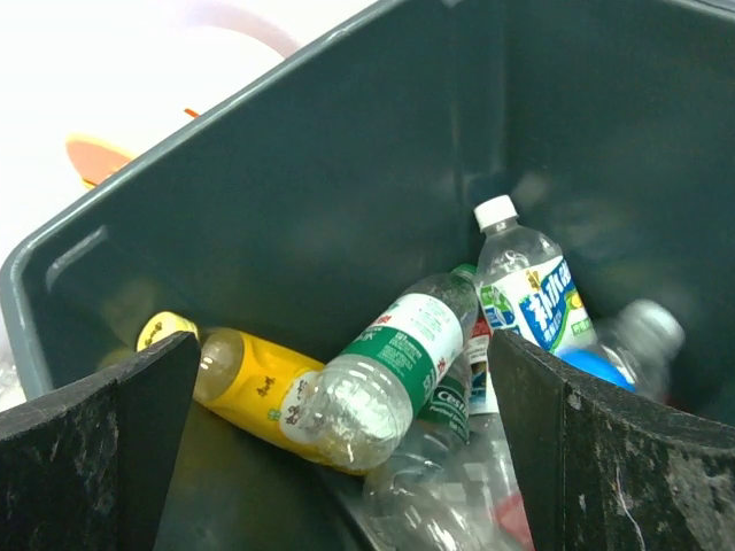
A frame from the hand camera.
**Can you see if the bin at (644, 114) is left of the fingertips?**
nope

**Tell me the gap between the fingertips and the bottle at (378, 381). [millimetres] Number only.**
149

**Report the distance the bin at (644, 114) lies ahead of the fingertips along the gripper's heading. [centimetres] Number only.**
15.1

